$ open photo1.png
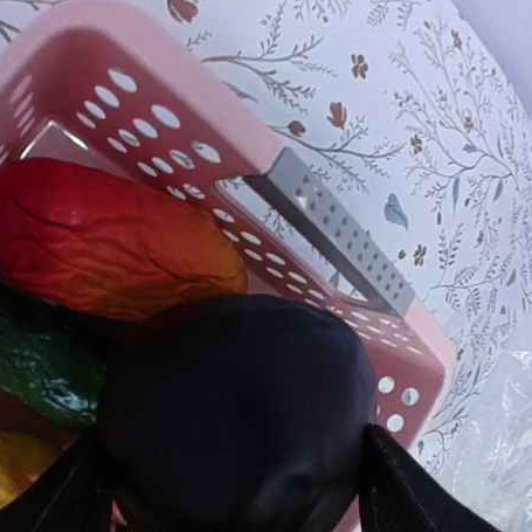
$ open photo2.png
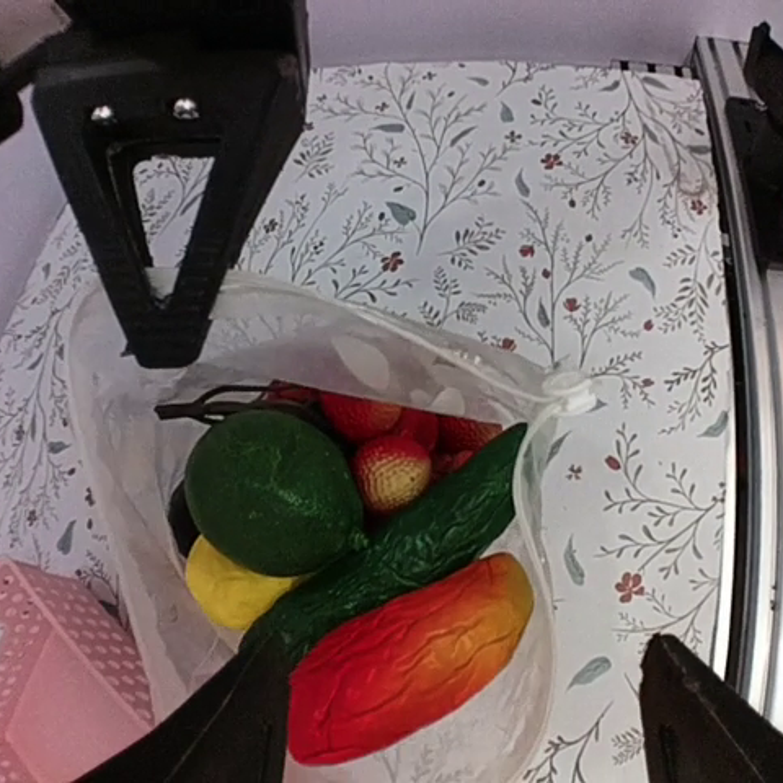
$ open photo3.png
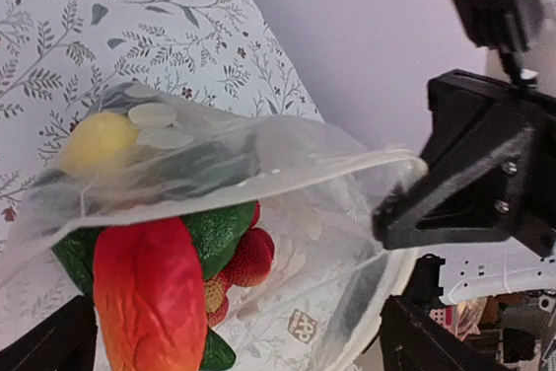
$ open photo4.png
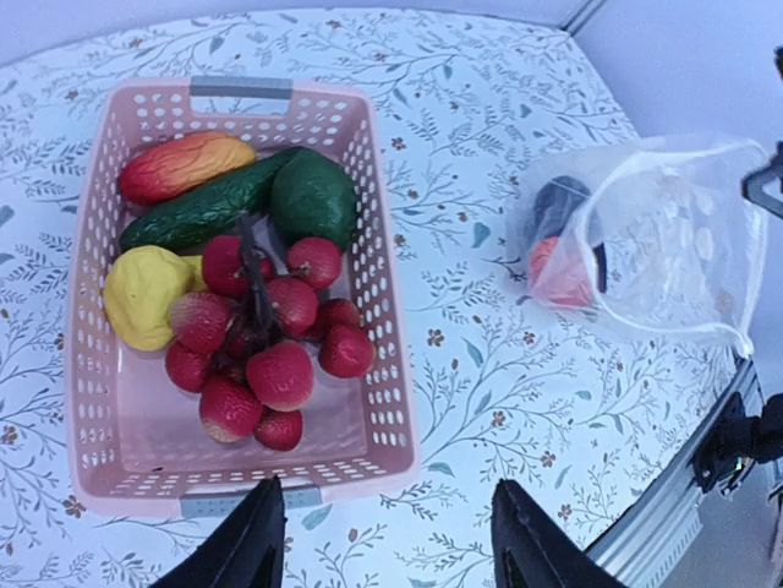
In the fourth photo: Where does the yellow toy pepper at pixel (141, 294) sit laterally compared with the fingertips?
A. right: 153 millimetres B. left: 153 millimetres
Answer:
B
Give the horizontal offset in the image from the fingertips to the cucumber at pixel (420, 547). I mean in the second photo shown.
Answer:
Left: 17 millimetres.
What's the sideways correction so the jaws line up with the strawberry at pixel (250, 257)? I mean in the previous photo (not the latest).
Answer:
Right: 8 millimetres.
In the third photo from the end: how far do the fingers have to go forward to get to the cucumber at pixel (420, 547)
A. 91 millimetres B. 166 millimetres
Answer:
A
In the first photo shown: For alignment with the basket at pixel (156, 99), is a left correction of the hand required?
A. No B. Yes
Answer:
B
